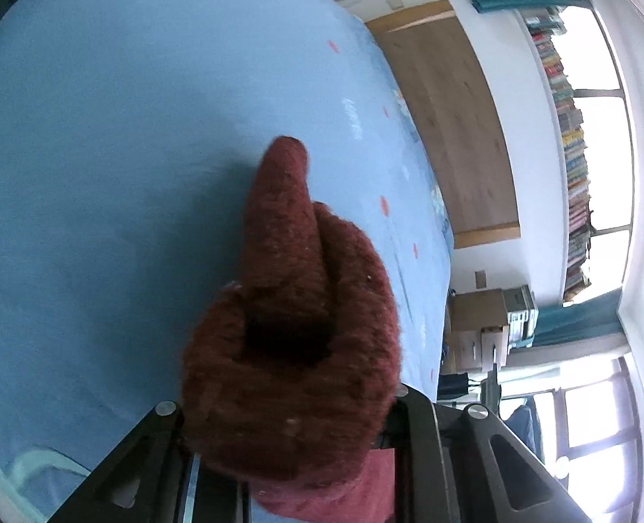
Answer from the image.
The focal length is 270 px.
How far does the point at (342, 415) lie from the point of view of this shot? About 6 centimeters from the camera.
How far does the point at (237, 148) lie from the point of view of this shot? About 19 centimeters from the camera.
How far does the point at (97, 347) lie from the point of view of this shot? About 9 centimeters from the camera.
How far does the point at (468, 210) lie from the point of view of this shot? About 158 centimeters from the camera.
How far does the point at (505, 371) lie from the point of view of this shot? About 178 centimeters from the camera.
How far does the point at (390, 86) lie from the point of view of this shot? About 95 centimeters from the camera.
